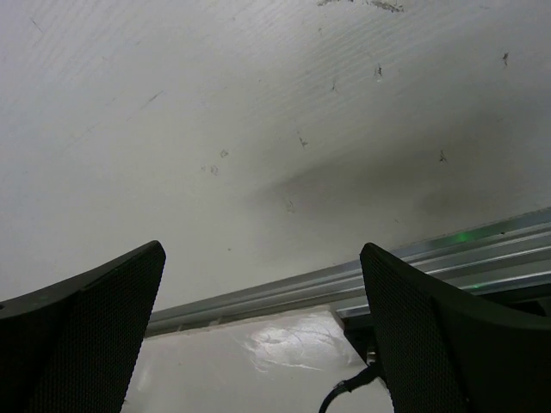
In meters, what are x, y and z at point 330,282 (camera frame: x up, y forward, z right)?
(-0.053, 0.250, 0.040)

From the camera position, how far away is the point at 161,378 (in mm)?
426

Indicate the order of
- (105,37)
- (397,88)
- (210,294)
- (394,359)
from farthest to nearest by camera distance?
(210,294) > (105,37) > (397,88) > (394,359)

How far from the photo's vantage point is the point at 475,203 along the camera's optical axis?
18.3 cm

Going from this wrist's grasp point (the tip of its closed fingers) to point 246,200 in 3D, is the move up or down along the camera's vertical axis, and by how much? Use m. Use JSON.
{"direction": "up", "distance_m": 0.024}

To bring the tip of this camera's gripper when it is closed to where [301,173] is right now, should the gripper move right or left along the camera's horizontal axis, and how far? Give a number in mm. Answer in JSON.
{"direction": "right", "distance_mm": 22}

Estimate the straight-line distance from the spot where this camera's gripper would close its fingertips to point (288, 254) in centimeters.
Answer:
9.6

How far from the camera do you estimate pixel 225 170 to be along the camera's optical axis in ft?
0.70

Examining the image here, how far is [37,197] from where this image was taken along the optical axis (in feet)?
0.93

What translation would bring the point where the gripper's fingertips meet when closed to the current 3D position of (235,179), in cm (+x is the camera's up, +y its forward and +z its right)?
(3.7, 6.7, -1.9)

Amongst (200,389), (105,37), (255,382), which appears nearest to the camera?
(105,37)

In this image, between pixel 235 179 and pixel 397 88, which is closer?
pixel 397 88

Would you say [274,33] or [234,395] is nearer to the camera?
[274,33]

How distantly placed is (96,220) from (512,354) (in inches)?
11.59

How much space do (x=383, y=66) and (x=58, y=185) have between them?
254 mm

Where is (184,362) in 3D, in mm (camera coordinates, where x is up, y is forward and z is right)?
(-173, 383, -104)

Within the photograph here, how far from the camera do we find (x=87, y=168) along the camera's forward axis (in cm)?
24.6

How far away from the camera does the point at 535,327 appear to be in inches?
2.22

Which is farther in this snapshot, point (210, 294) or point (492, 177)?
point (210, 294)

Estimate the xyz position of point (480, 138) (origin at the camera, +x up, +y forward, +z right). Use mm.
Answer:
(35, 162, 100)

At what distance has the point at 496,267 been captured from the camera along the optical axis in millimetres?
204

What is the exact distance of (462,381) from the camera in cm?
7.0

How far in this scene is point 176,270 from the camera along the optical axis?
0.29m

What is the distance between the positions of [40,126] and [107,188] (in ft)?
0.20

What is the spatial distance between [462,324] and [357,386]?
204 mm

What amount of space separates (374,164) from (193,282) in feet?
0.62

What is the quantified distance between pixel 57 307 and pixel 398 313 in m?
0.10
